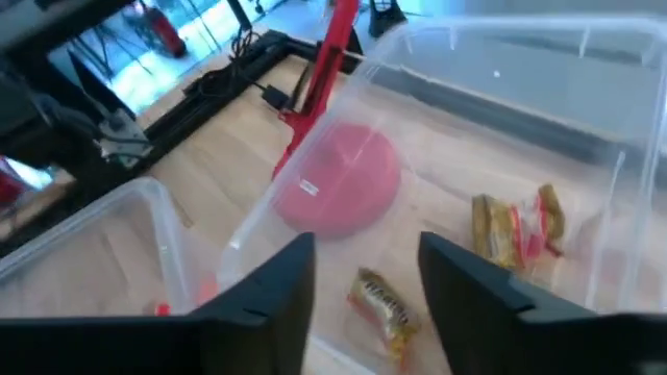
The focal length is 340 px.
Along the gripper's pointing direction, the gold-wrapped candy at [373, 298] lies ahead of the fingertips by 0.14 meters.
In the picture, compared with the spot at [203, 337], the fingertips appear higher.
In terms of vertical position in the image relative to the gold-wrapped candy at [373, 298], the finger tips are further up.
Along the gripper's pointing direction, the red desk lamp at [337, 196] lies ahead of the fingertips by 0.23 meters.
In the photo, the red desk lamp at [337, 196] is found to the left of the gripper.
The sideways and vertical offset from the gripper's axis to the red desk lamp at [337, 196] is 0.01 meters to the left and 0.08 meters down.
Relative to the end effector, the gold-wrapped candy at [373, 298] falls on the right.
